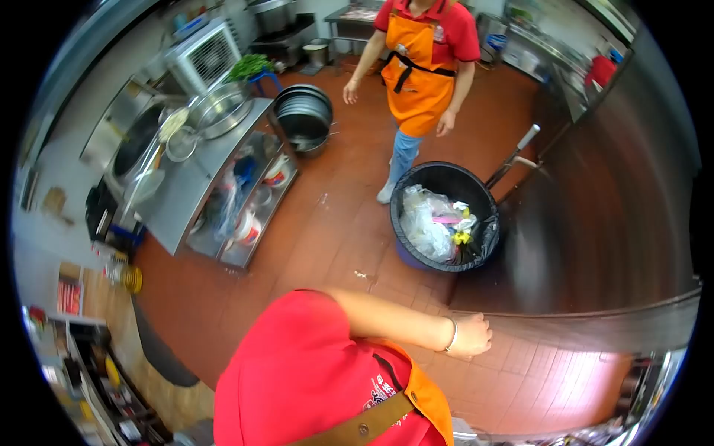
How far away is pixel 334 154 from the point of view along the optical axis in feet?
5.64

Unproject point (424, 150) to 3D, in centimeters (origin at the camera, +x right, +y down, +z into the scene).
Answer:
(46.8, -54.1, 154.8)

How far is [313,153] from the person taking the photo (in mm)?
1683

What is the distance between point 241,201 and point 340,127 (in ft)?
3.35

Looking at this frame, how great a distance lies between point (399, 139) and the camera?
1.13 m

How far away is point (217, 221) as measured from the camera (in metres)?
1.11

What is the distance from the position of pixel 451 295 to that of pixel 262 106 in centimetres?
160.1

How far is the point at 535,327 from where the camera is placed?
2.941 ft

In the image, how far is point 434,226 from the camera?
1.08m

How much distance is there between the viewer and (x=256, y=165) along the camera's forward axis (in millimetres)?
1311

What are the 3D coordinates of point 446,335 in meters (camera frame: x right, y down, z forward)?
(0.138, 0.174, 0.313)

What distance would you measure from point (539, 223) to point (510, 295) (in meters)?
0.39

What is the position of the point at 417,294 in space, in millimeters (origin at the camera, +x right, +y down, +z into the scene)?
(368, 438, 1363)

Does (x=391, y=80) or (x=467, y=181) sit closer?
(x=391, y=80)

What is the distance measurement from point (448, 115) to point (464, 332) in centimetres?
86.9

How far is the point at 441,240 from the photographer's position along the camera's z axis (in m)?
1.03

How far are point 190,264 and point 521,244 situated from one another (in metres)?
2.21

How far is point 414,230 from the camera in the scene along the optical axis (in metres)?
1.10

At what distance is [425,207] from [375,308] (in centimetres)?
83.1
